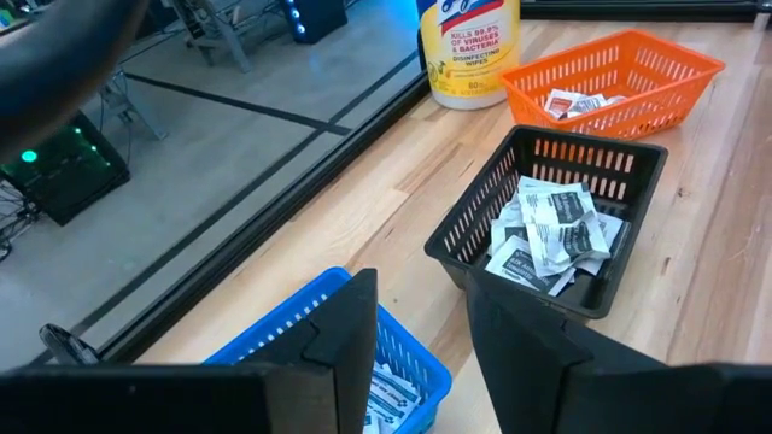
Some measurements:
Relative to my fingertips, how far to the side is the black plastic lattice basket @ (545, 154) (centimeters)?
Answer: Right by 12.3 cm
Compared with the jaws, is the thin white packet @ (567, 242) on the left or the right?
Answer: Right
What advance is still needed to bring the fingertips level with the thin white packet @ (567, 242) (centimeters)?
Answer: About 16.6 cm
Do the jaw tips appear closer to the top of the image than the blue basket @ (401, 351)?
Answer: Yes
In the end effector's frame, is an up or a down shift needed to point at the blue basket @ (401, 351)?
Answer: Down
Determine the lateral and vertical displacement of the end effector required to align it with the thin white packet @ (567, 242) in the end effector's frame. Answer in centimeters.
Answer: Right by 12.0 cm, down by 5.7 cm
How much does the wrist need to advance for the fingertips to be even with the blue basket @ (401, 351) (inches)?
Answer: About 3.3 in
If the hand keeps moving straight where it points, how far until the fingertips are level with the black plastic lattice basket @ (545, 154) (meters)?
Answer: About 0.234 m
